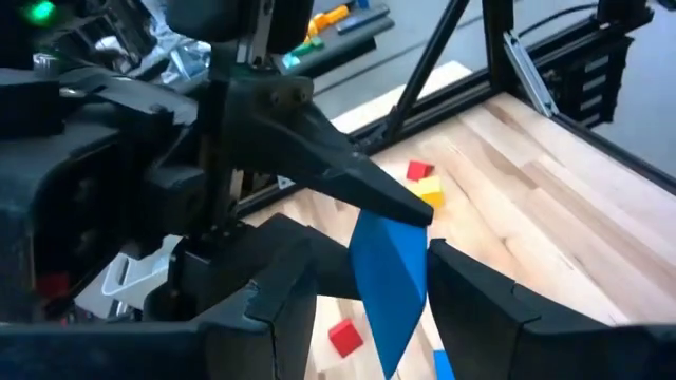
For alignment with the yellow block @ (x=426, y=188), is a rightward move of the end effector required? yes
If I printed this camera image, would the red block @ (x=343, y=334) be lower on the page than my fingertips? yes
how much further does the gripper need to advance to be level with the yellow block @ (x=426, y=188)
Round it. ~36 centimetres
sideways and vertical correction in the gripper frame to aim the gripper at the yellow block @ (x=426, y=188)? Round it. right by 11 centimetres / down by 10 centimetres
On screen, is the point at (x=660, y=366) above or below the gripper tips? below
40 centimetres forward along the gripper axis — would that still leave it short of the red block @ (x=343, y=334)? no
